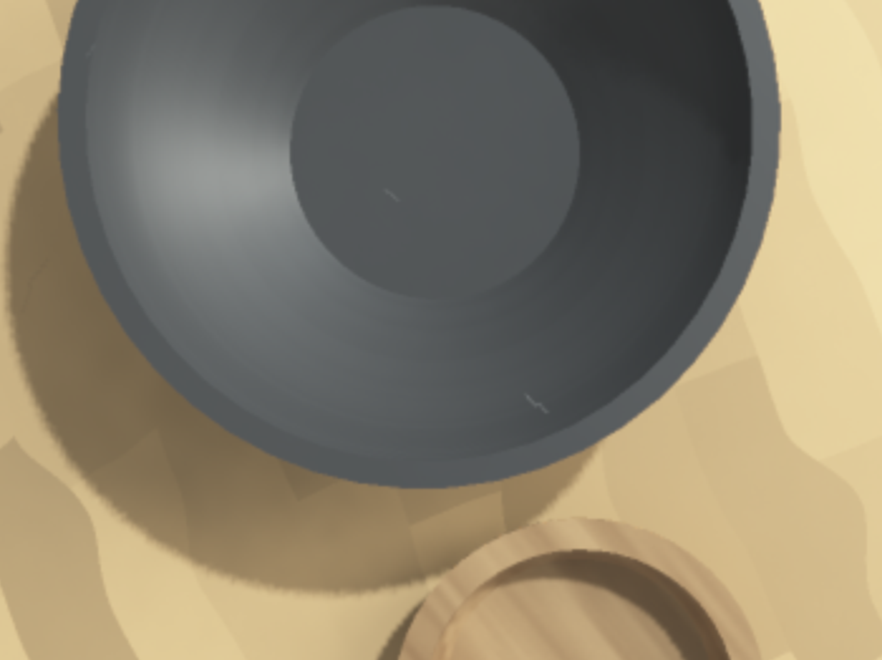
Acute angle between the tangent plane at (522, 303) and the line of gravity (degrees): 51
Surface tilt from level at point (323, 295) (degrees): 39
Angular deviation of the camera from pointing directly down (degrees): 5
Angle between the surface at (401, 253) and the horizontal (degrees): 0
